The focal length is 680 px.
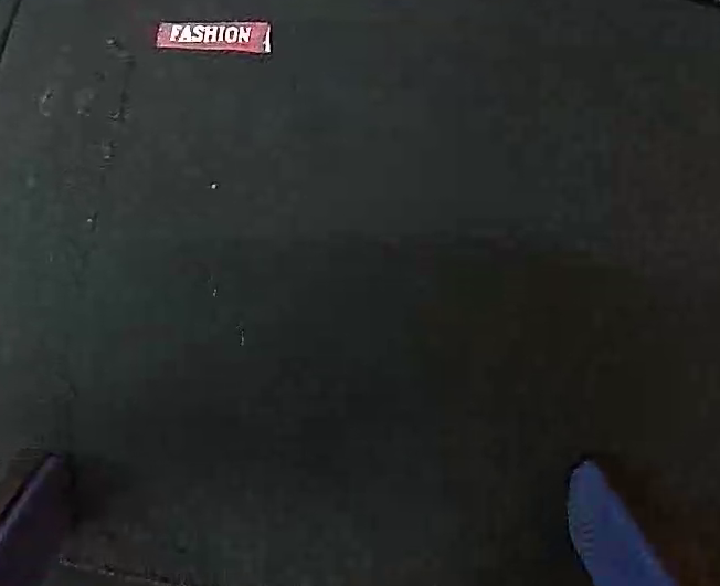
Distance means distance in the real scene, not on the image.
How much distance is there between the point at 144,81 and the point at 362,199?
2.85 inches

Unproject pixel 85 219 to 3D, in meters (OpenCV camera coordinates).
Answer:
(-0.071, -0.019, 0.166)

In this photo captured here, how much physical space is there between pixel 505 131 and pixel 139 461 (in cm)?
11.9

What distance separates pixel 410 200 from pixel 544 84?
1.92 inches

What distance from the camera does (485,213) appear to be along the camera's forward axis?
159 millimetres

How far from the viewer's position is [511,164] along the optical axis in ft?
0.529

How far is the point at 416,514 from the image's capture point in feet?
0.463

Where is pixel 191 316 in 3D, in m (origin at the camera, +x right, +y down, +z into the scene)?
(-0.040, 0.006, 0.157)

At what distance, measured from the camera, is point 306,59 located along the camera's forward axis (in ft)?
0.567

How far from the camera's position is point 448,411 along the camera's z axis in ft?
0.484

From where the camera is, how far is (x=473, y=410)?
0.147m

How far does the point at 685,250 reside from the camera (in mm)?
153

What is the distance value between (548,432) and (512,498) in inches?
0.65

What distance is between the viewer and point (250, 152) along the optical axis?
6.57 inches

